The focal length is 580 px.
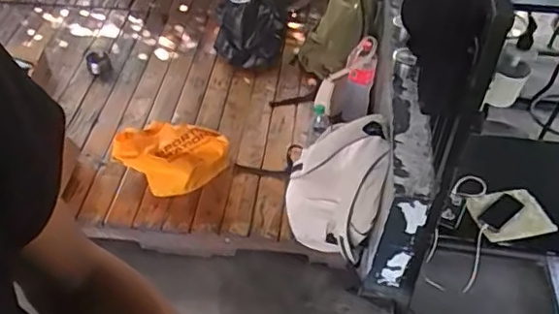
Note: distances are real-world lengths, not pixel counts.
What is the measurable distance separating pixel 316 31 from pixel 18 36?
1.260 m

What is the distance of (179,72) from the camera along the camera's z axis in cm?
225.7

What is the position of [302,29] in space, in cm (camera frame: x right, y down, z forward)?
(9.5, -53.0, 239.6)

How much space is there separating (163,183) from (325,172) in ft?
1.687

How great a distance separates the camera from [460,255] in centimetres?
216.6

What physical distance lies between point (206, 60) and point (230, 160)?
0.537 meters

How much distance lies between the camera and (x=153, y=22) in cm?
240.4

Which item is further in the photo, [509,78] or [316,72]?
[316,72]

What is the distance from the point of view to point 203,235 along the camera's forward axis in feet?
5.857

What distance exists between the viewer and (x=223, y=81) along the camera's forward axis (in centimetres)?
219.9

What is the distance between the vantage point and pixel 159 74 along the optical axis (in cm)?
224.4

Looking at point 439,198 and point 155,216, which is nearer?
point 439,198

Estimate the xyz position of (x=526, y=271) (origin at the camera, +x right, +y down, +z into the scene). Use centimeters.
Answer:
(95.2, 44.3, 222.3)

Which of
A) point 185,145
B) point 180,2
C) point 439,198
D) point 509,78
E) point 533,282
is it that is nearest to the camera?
point 509,78

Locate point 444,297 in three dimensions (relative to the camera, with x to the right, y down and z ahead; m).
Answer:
(0.603, 0.511, 2.102)

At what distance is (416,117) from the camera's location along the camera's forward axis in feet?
5.292

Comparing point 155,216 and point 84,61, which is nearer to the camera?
point 155,216

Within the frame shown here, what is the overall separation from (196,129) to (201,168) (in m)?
0.129

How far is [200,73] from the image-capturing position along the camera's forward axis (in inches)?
87.62

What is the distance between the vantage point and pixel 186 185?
1.805 m

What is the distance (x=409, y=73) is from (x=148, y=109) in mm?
986

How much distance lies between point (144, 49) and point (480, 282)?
1603mm

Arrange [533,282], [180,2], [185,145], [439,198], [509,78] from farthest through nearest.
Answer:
[180,2]
[533,282]
[185,145]
[439,198]
[509,78]
